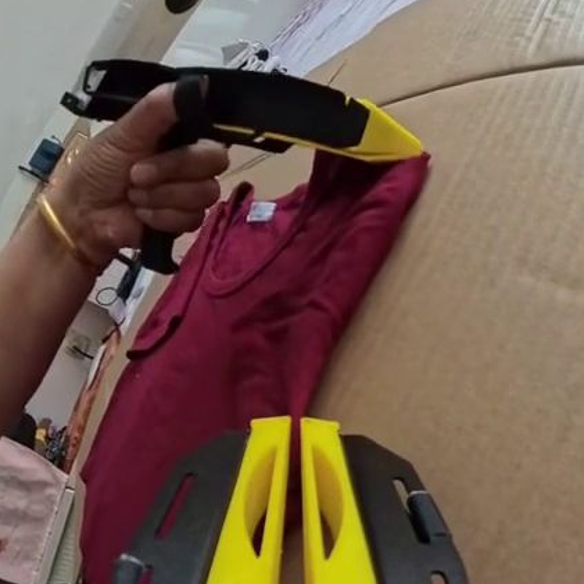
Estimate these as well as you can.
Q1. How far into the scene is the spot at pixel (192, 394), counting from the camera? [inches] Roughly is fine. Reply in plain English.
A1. From the lens, the spot at pixel (192, 394) is about 43 in away.

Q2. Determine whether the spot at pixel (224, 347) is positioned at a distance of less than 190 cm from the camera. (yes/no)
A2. yes

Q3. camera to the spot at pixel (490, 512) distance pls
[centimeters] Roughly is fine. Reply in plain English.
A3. The estimated depth of the spot at pixel (490, 512) from the camera is 34 cm.

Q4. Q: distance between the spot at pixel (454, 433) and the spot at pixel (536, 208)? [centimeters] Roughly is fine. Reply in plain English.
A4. In the real scene, the spot at pixel (454, 433) and the spot at pixel (536, 208) are separated by 35 cm, point to point.

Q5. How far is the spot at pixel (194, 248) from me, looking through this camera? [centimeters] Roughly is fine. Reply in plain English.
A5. The distance from the camera to the spot at pixel (194, 248) is 187 cm.

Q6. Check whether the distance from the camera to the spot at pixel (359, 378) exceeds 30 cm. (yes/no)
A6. yes

